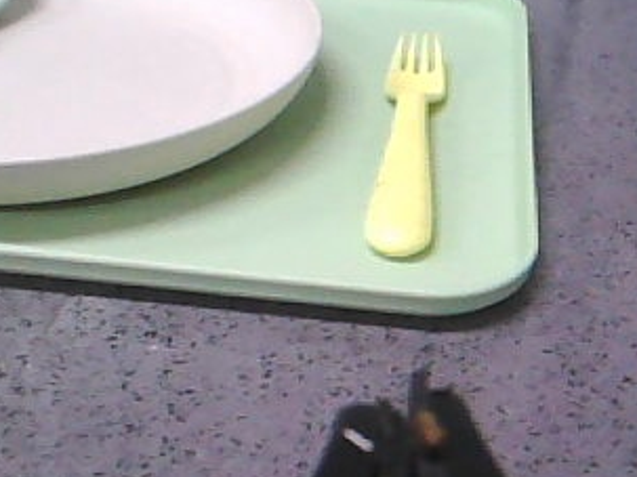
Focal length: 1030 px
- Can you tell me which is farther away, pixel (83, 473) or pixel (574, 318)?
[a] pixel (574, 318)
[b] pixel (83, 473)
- a
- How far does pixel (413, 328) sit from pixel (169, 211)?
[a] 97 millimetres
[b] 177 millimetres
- a
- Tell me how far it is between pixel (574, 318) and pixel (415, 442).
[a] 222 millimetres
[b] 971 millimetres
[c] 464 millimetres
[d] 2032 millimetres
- a
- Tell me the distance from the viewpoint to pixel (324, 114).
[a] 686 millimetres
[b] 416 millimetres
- b
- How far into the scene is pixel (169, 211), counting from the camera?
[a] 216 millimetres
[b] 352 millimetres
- b
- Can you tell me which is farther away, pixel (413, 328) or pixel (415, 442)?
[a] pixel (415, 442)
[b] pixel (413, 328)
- b
